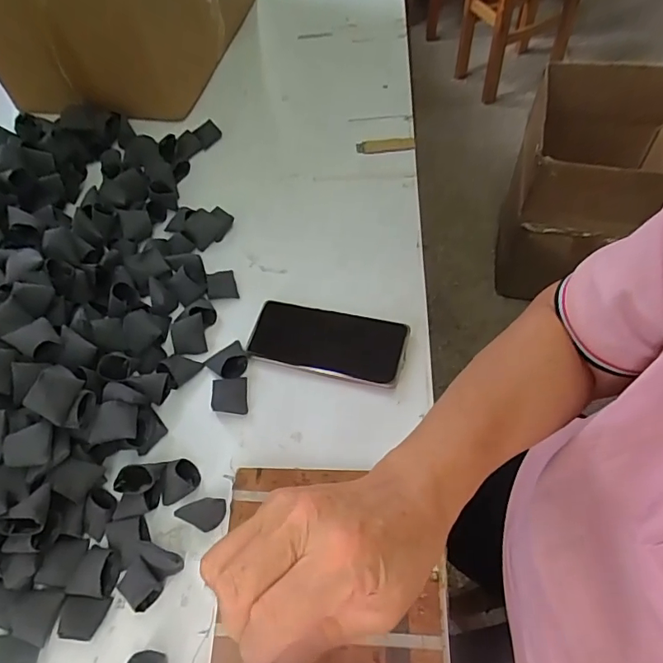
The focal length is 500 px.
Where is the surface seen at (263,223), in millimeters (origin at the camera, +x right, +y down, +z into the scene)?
(-85, -130, 639)

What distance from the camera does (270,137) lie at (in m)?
0.775

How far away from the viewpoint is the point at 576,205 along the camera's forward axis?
1.187m

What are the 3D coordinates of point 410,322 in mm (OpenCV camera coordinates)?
(84, -6, 545)

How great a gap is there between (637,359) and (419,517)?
0.175 meters

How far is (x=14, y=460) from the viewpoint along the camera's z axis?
0.399 m

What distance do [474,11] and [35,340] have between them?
1.882 m

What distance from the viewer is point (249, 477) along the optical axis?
17.47 inches

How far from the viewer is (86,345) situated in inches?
19.22

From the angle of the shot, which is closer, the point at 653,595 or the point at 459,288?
the point at 653,595

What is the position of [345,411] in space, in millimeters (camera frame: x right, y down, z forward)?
(13, 81, 486)

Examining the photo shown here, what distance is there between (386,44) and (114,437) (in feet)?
2.463

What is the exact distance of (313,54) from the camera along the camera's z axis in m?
0.863

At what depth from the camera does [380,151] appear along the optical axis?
27.86 inches

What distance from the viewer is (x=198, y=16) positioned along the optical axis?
799 millimetres

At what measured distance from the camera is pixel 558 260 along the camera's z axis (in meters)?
1.318

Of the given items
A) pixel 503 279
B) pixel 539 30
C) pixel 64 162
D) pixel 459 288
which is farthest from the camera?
pixel 539 30

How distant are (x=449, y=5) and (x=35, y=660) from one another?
235.7 cm

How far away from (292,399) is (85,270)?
0.271 m

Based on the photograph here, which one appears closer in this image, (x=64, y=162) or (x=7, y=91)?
(x=64, y=162)

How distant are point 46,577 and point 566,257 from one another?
1.291m

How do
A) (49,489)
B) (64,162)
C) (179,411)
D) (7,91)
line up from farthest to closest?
1. (7,91)
2. (64,162)
3. (179,411)
4. (49,489)

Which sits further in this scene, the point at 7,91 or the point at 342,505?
the point at 7,91
